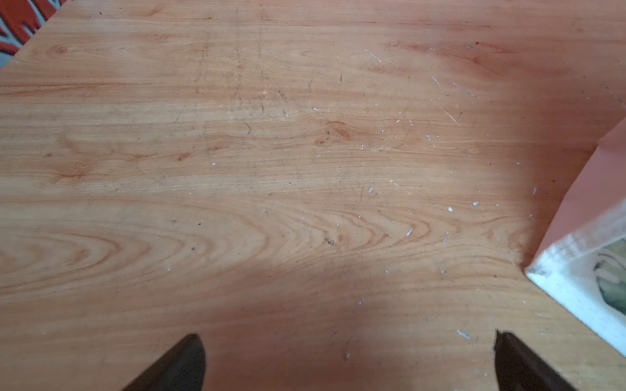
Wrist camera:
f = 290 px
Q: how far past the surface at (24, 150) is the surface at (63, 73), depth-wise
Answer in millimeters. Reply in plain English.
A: Roughly 45 mm.
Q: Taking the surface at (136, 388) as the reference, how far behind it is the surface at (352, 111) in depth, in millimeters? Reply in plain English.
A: Looks like 158 mm.
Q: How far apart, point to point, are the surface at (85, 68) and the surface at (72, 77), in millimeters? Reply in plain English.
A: They're about 13 mm apart.
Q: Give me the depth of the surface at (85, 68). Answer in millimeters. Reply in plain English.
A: The surface at (85, 68) sits about 277 mm away.
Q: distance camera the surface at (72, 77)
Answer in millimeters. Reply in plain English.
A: Somewhere near 272 mm.
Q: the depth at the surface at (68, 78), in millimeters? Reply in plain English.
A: The surface at (68, 78) sits about 271 mm away.
